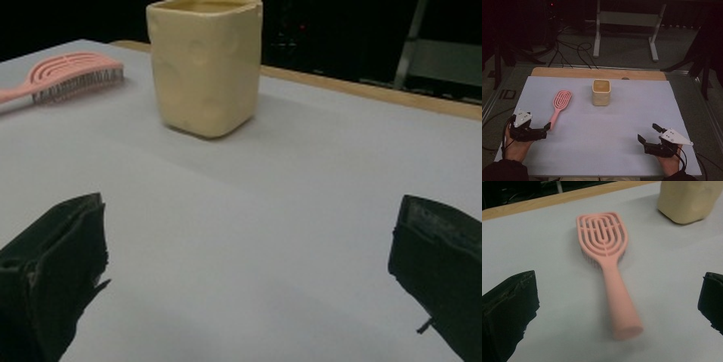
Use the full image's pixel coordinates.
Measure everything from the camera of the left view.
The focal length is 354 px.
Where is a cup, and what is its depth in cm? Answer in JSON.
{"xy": [205, 65], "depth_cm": 28.6}
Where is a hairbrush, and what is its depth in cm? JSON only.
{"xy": [30, 85], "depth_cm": 40.0}
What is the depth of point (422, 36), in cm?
146.0
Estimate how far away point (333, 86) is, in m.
0.481
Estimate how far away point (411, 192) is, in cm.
26.4
